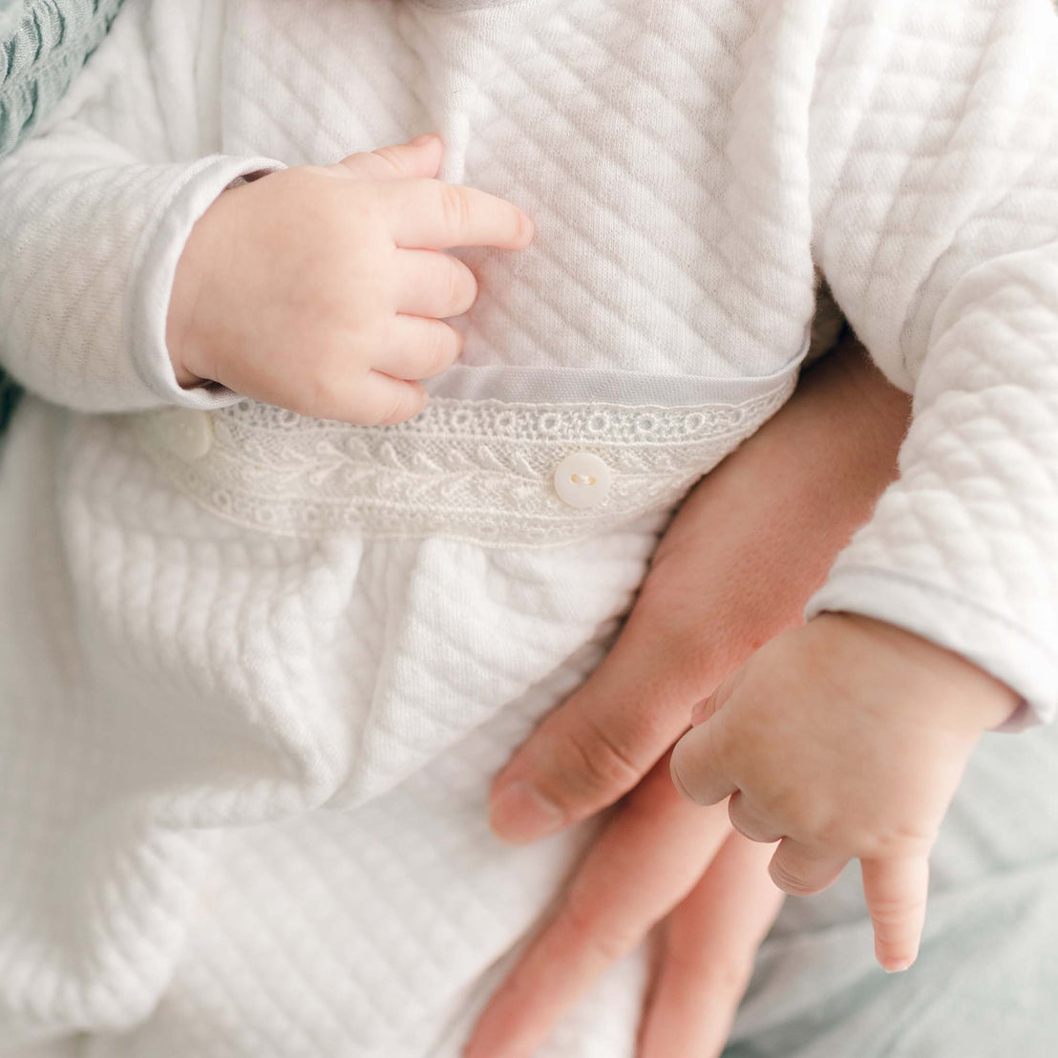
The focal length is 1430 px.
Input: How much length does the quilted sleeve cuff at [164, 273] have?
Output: Around 45 mm
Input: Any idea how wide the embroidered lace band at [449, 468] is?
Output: Around 29 mm
